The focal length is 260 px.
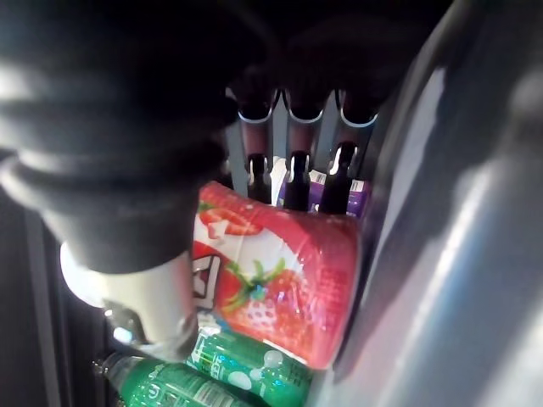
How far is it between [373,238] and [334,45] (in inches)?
2.81

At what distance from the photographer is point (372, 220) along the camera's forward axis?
4.63 inches

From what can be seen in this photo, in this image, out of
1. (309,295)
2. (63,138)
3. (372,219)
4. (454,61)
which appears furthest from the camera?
(372,219)

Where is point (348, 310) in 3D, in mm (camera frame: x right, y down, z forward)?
(28, 33, 88)

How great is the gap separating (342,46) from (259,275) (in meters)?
0.072

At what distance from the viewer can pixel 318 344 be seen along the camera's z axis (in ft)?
0.290

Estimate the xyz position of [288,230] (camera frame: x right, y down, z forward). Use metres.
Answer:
(0.009, 0.006, 0.092)

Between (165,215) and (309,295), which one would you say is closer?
(165,215)

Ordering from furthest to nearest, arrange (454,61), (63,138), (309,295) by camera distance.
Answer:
1. (309,295)
2. (454,61)
3. (63,138)

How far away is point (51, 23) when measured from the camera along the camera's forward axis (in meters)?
0.035

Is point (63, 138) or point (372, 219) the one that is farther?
point (372, 219)

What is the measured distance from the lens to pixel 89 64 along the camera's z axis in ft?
0.127

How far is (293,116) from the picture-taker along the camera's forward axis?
4.54 inches

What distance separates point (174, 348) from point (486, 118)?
0.098 metres

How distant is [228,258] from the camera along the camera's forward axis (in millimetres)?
93

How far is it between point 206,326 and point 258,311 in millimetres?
23

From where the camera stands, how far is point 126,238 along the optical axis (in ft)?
0.190

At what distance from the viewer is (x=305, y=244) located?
0.089 metres

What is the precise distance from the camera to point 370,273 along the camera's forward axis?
9.5cm

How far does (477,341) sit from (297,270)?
55mm

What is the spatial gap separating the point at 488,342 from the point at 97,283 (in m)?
0.081

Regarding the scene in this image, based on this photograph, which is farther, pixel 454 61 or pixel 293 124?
pixel 293 124

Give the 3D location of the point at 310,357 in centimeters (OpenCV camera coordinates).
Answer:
(1.6, 5.1, 9.0)
